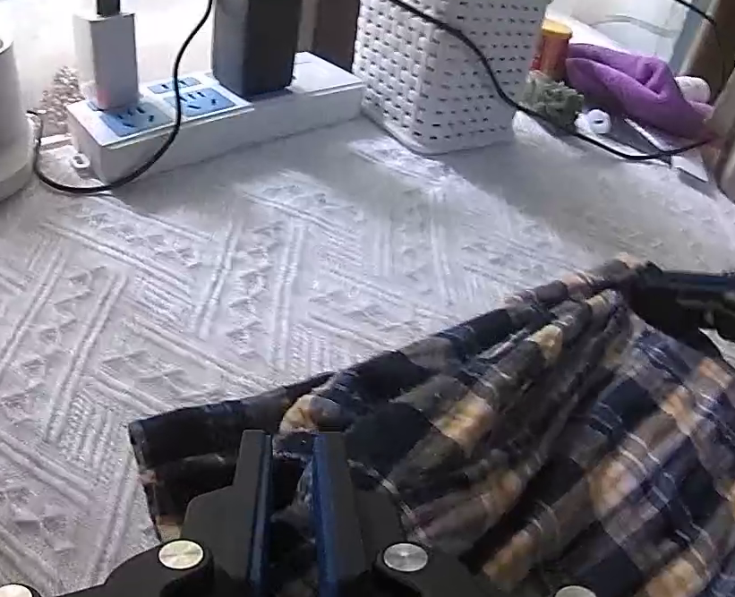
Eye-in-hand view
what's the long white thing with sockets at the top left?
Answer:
it's a power strip with a couple of things plugged in.
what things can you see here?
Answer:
plaid fabric, power strip, woven basket, purple cloth, cables, textured cover, gripper
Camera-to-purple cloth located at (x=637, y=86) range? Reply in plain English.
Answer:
I'd estimate 424 mm.
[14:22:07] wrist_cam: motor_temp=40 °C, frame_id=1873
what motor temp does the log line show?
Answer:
40 °C
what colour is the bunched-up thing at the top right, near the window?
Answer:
purple
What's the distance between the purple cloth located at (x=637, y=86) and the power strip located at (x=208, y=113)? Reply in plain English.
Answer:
About 369 mm, straight-line.
